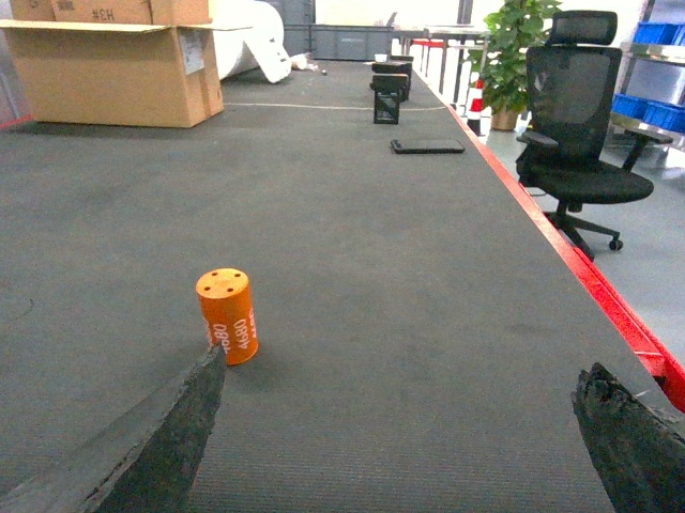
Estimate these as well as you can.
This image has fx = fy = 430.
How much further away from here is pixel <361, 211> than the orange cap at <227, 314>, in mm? 355 mm
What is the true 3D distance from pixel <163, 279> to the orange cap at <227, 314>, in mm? 203 mm
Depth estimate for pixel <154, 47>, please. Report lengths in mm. 1059 mm
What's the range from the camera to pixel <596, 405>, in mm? 93 mm
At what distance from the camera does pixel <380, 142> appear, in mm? 1086 mm
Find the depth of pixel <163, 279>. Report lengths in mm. 528 mm
